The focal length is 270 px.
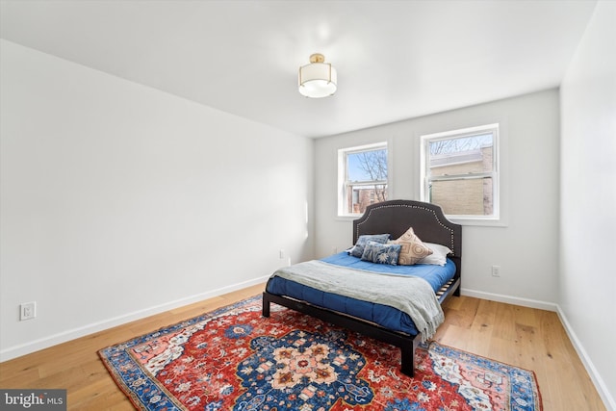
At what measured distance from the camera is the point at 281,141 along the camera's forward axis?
14.8ft

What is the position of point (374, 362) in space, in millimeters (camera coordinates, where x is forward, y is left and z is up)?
(2008, -500, -1172)

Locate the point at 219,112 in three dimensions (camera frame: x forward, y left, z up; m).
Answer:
(3.59, 1.18, 1.25)

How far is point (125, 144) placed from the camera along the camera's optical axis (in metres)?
2.76

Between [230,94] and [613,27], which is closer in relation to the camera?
[613,27]

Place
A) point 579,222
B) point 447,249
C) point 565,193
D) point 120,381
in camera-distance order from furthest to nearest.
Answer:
point 447,249 > point 565,193 > point 579,222 > point 120,381

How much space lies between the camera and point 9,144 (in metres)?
2.13

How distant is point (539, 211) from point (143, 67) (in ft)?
14.5

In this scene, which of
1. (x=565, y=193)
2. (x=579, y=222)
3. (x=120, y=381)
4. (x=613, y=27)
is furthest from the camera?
(x=565, y=193)

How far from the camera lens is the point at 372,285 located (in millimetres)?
2379

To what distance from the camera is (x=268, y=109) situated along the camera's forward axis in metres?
3.56

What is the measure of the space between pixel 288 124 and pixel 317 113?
2.24 feet

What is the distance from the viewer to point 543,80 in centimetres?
276

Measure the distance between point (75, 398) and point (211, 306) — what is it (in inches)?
60.3

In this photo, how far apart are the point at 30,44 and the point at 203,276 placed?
8.80 feet

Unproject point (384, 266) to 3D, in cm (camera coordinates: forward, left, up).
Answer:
(311, -88, -70)

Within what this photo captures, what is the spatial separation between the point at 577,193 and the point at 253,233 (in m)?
3.58

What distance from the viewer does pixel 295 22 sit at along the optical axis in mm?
1896

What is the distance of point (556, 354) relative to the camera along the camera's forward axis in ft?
6.91

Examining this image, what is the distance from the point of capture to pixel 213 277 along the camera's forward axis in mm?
3506

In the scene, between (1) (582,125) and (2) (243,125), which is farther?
(2) (243,125)

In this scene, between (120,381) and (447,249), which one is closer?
(120,381)

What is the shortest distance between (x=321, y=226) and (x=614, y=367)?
153 inches
